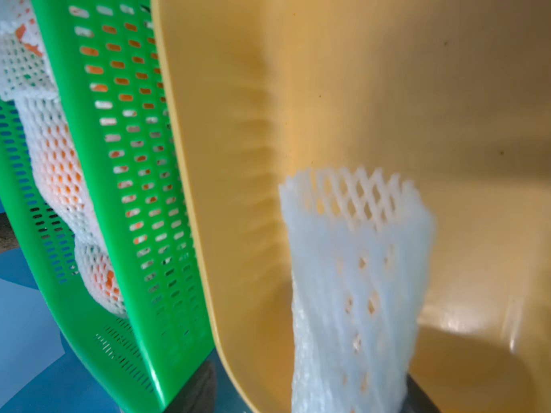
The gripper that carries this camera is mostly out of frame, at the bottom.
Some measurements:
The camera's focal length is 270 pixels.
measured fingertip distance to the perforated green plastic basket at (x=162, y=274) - 9.1 centimeters
